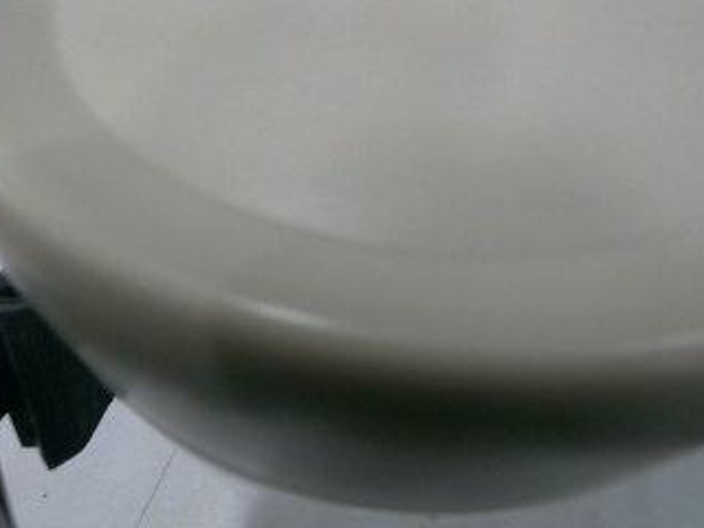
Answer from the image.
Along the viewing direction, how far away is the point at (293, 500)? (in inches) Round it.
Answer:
6 inches
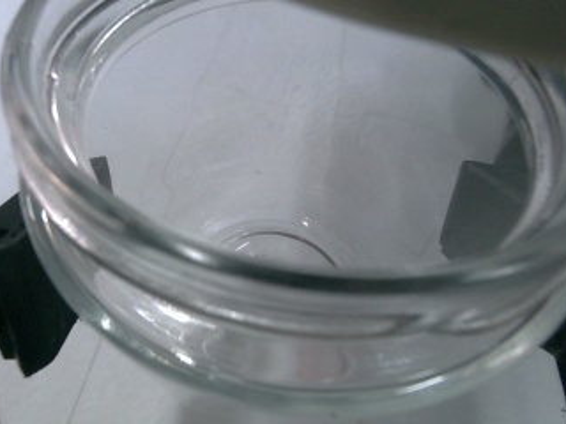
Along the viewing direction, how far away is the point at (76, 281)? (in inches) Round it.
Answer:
3 inches
